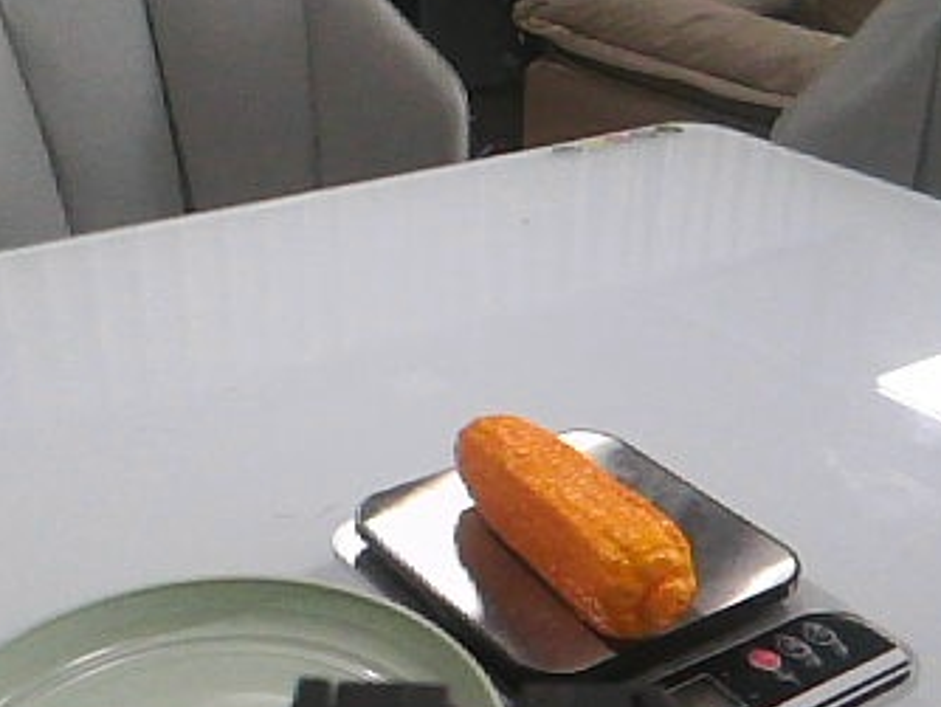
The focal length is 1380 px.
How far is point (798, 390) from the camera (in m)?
0.757
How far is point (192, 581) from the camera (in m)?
0.527
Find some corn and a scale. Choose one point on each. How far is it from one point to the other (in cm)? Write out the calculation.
Corn: at (607, 547), depth ≈ 47.9 cm
Scale: at (770, 660), depth ≈ 50.4 cm
Difference in the image plane ≈ 7.5 cm
Depth difference = 50.4 - 47.9 = 2.5 cm
Total distance = √(difference in the image plane² + depth difference²) = √(7.5² + 2.5²) = 7.9 cm
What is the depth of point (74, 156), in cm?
120.9
